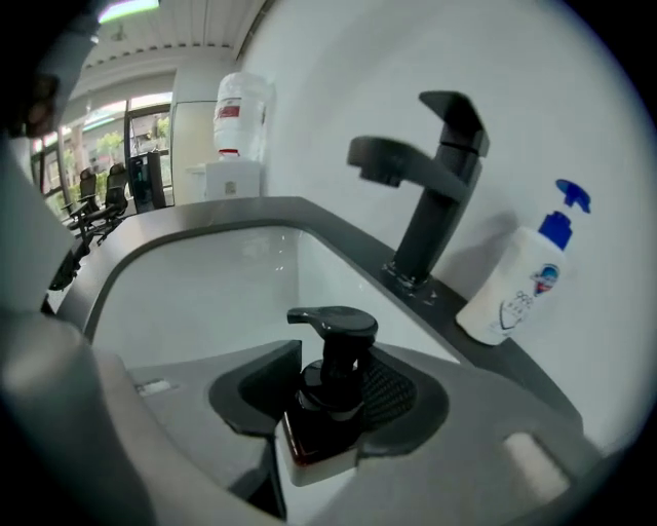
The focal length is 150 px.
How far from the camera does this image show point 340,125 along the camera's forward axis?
27.8 cm

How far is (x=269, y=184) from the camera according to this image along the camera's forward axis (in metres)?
0.674

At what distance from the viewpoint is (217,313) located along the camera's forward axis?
8.45 inches

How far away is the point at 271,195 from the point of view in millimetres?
678

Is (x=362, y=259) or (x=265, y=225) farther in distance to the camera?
(x=265, y=225)

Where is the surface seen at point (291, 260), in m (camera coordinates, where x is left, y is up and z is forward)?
(0.069, 0.003, 0.275)

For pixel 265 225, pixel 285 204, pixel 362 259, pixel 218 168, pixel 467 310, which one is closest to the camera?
pixel 467 310

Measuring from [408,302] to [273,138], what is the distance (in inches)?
31.32

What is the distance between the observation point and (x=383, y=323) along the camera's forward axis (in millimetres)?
157

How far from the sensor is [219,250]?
0.212 m

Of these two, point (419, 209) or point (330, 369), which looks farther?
point (419, 209)

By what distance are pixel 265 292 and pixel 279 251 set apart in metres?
0.076

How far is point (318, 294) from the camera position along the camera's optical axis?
0.773 feet

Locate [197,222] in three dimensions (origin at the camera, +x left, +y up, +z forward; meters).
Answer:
(0.226, 0.069, 0.215)

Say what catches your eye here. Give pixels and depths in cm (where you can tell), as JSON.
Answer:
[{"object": "black pump", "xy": [332, 380], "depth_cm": 8.8}, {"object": "white bottle", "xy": [517, 284]}]

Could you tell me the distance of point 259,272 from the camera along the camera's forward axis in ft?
0.822

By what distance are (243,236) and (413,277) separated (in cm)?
25.5

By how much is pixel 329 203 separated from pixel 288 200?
0.111 metres
